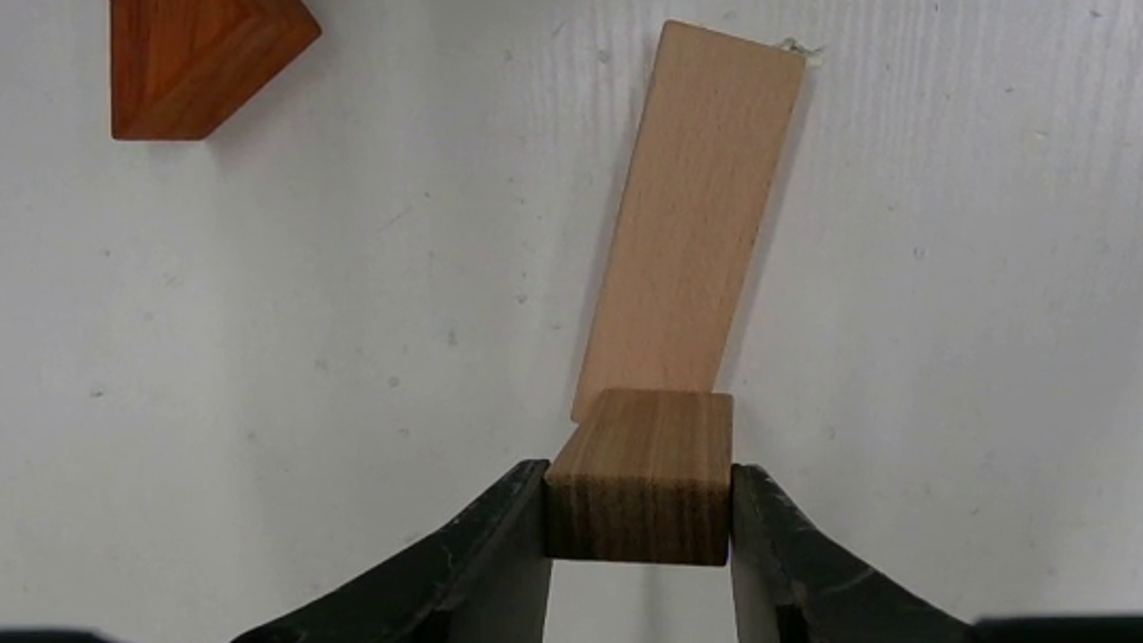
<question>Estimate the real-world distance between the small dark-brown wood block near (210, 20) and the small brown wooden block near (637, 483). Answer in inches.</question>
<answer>4.9 in</answer>
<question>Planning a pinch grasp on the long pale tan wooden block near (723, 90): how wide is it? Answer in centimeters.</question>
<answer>2.9 cm</answer>
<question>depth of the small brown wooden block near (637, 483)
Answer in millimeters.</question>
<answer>136 mm</answer>
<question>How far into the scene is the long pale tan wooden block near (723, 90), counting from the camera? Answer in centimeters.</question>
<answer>16.8 cm</answer>
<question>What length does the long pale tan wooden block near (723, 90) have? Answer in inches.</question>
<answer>2.9 in</answer>
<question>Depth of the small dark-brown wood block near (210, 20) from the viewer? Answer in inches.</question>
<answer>6.4 in</answer>
